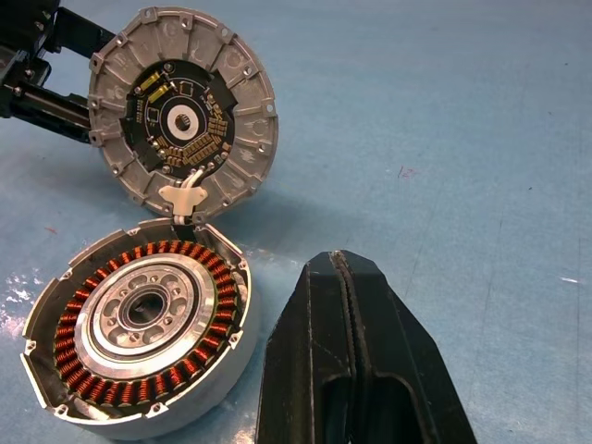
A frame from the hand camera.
<question>Okay, the spot at pixel column 329, row 243 versus the housing at column 139, row 320: which one's closer to the camera?
(A) the spot at pixel column 329, row 243 (B) the housing at column 139, row 320</question>
<answer>(B) the housing at column 139, row 320</answer>
<question>How distant is the spot at pixel column 56, row 221 from the housing at column 139, row 320?
(A) 20 cm (B) 12 cm</question>
<answer>(B) 12 cm</answer>
<question>So how far away from us is the spot at pixel column 53, row 269 in this picture?
(A) 14 cm (B) 21 cm</question>
<answer>(B) 21 cm</answer>
